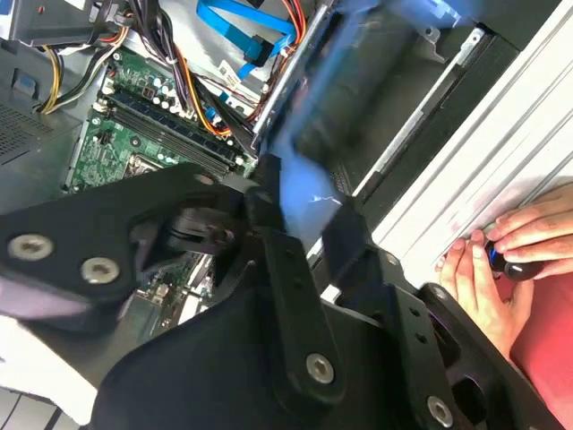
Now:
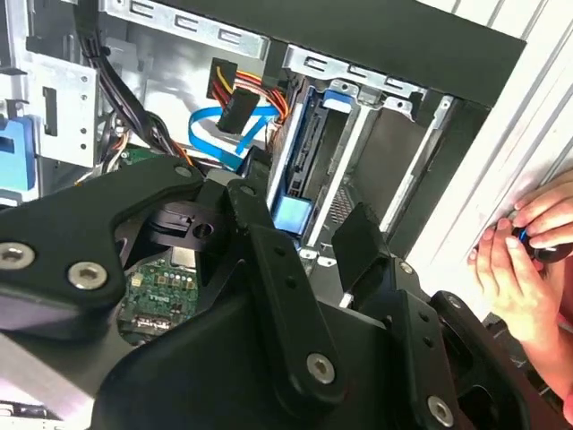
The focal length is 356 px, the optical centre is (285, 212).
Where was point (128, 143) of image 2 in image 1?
[124, 44]
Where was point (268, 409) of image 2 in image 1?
on the gripper
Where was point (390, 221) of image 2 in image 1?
[386, 160]
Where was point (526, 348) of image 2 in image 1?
hidden
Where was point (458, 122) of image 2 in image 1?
[483, 60]
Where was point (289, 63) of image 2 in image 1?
out of view
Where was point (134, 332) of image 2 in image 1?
hidden
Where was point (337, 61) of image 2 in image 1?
out of view
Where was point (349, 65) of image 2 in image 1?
out of view
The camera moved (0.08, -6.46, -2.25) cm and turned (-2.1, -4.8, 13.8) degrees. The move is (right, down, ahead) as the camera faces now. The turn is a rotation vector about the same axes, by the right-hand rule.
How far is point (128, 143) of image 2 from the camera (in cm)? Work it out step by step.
Same point in image 1: (124, 44)
Lens distortion: small
With the camera's turn undone = (124, 44) rotated by (2.1, 4.8, -13.8) degrees = (121, 74)
Shift in y = 74 - 143 = -69 px
Pixels from centre = 74 - 212 = -138 px
Depth = (focal length · move down - pixels from centre · move ahead) / shift = (356 · (-6.46) - (-138) · (-2.25)) / (-69) = (-2299.76 - 310.5) / (-69) = -2610.26 / (-69) = 37.8 cm
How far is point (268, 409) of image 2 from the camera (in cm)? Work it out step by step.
Same point in image 1: it moves with the camera, so can't triangulate
Depth ≈ 6.2 cm
